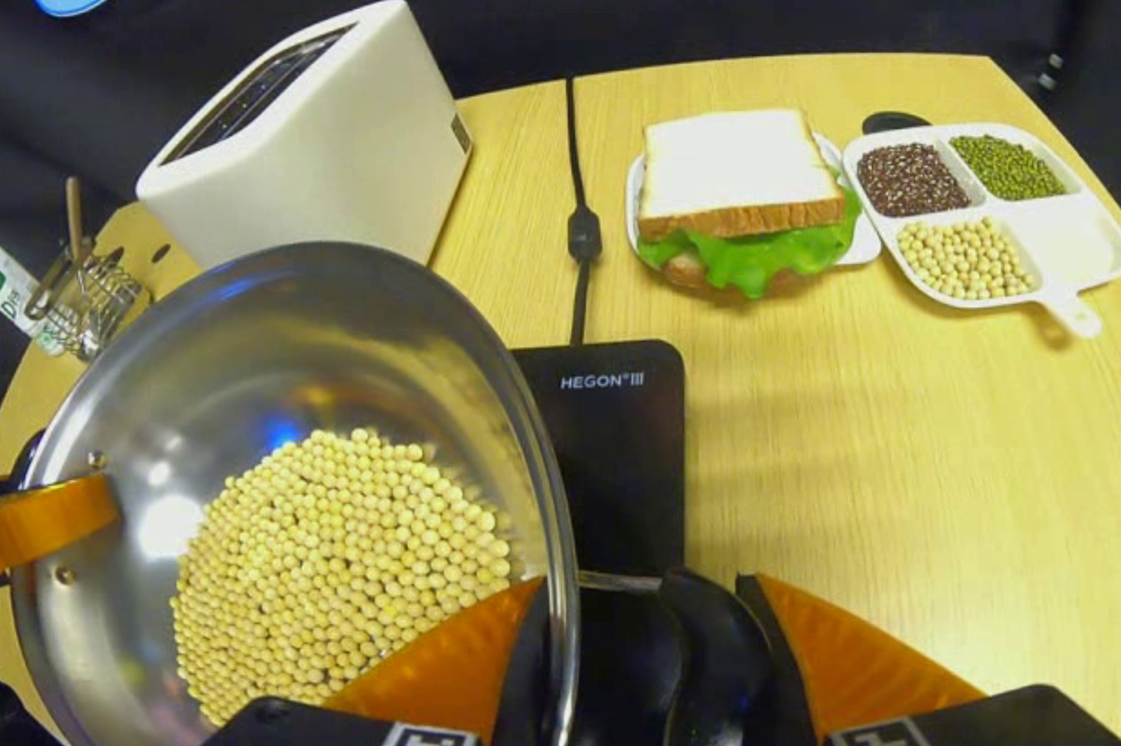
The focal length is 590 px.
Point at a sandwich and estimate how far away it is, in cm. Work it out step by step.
Location: (743, 210)
Edge pixels: (637, 203), (858, 203)
Size in the image = 858 - 637 = 221 px
Physical size ~ 10.9 cm
Distance from the camera = focal length * physical size / size in the image = 590 * 10.9 / 221 = 29.1 cm
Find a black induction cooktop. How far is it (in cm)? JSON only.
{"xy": [606, 386], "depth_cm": 22.1}
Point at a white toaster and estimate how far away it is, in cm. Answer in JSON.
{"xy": [323, 150], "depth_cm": 25.1}
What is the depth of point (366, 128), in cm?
29.0
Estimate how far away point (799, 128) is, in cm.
31.1
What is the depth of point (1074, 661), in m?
0.145
